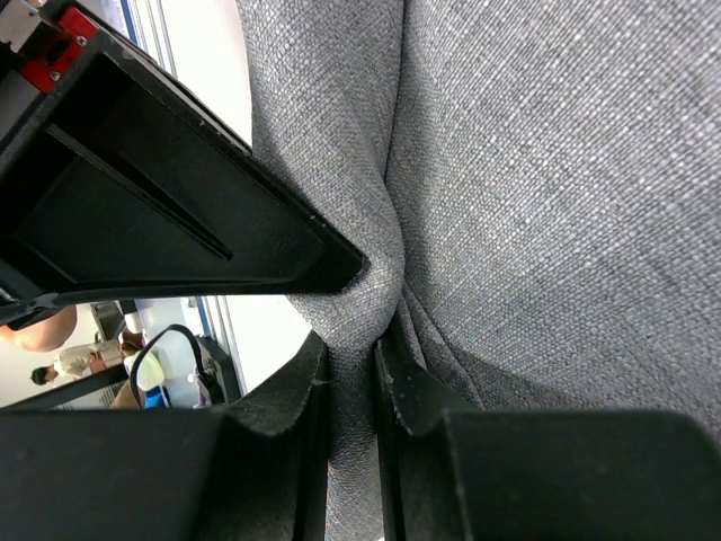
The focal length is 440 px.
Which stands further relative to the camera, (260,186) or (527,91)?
(260,186)

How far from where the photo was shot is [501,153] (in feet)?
0.307

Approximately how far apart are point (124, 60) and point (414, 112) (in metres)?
0.066

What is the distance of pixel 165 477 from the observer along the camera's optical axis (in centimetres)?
3.4

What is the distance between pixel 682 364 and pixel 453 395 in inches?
1.61

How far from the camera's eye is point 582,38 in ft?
0.245

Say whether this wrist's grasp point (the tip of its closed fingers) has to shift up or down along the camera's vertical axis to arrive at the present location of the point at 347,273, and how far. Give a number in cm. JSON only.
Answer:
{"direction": "up", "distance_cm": 2.0}

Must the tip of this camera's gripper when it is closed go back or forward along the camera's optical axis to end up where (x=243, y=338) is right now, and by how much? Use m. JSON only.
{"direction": "forward", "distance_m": 0.151}

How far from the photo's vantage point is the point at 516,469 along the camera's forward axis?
3.5cm

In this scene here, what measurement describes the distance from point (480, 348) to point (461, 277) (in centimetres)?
2.0

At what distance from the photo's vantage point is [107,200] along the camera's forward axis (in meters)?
0.108

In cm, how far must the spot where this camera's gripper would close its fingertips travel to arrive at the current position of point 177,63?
19.8

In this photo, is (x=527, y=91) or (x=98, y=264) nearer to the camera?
(x=527, y=91)

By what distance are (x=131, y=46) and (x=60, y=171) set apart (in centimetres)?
3.4

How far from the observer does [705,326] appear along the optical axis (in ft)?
0.240

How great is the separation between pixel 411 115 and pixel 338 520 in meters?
0.113

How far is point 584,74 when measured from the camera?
76 mm

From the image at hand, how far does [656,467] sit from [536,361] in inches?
2.94

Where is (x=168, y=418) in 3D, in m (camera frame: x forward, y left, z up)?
(0.037, 0.016, -0.012)

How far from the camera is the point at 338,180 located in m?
0.106

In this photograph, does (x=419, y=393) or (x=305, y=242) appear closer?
(x=419, y=393)

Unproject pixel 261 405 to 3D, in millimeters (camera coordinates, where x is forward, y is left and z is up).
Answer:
(82, 18, -25)

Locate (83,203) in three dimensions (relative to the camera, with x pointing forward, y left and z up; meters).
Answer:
(0.107, 0.068, 0.017)

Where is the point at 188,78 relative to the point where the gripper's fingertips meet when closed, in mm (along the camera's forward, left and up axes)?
(90, 91, 126)

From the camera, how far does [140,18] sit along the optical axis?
0.274 metres
